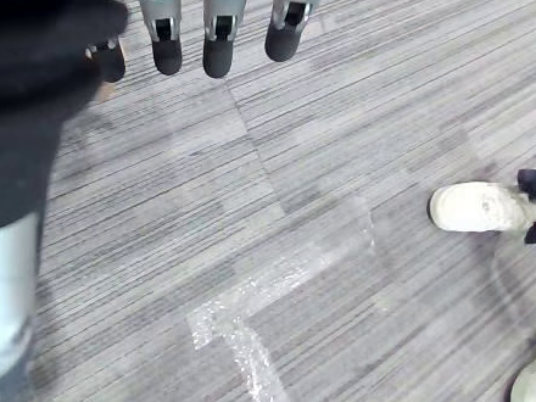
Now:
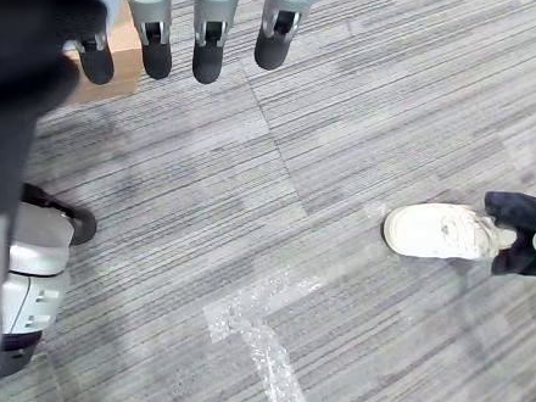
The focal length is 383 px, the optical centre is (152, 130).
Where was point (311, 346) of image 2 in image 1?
[292, 343]
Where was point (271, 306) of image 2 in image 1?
[252, 308]
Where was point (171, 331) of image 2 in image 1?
[154, 341]
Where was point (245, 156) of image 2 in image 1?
[224, 159]
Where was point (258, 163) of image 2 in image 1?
[237, 165]
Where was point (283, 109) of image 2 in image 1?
[260, 109]
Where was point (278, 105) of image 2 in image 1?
[255, 105]
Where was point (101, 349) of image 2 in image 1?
[83, 365]
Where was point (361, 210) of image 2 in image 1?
[337, 206]
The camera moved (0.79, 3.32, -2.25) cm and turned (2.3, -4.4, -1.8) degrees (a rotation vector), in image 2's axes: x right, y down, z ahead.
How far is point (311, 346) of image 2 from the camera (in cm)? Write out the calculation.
Same point in image 1: (292, 343)
Lens distortion: small
Corrected for the turn = (292, 343) rotated by (-2.3, 4.4, 1.8) degrees = (323, 376)
Disparity in y = 376 − 346 = 30 px
Pixels from centre = 376 − 130 = 246 px
Depth = (focal length × move down − pixels from centre × move ahead) / disparity = (383 × 3.32 − 246 × (-2.25)) / 30 = (1271.56 − (-553.5)) / 30 = 1825.06 / 30 = 60.8 cm
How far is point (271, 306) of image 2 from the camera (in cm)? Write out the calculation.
Same point in image 1: (252, 308)
Lens distortion: small
Corrected for the turn = (252, 308) rotated by (-2.3, 4.4, 1.8) degrees = (280, 335)
Disparity in y = 335 − 306 = 29 px
Pixels from centre = 335 − 130 = 205 px
Depth = (focal length × move down − pixels from centre × move ahead) / disparity = (383 × 3.32 − 205 × (-2.25)) / 29 = (1271.56 − (-461.25)) / 29 = 1732.81 / 29 = 59.8 cm
